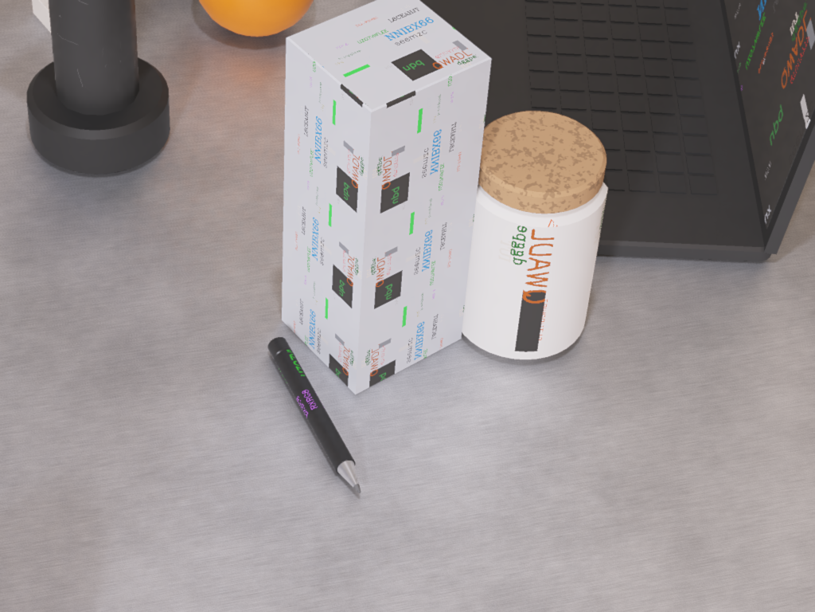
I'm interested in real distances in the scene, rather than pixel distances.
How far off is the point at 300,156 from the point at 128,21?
19.5cm

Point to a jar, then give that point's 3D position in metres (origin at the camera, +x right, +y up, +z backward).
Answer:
(534,234), at (0.067, 0.038, -1.034)

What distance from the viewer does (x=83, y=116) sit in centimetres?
118.3

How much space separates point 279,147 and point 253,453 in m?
0.252

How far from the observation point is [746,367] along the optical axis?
1.114 meters

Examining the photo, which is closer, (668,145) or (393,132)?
(393,132)

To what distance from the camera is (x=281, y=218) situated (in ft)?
3.874

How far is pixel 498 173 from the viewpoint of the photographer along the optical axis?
1028mm

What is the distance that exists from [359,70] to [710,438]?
29.0cm

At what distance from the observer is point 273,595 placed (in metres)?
0.983

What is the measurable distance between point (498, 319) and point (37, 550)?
27.9 centimetres

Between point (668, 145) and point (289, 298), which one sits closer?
point (289, 298)

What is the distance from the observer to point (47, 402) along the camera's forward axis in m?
1.066

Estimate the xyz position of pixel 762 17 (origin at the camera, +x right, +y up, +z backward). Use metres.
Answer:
(0.223, 0.181, -1.232)

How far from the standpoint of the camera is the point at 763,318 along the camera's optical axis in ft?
3.752

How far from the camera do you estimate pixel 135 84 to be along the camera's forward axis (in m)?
1.193

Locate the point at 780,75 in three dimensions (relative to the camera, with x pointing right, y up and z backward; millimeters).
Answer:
(224, 138, -1177)
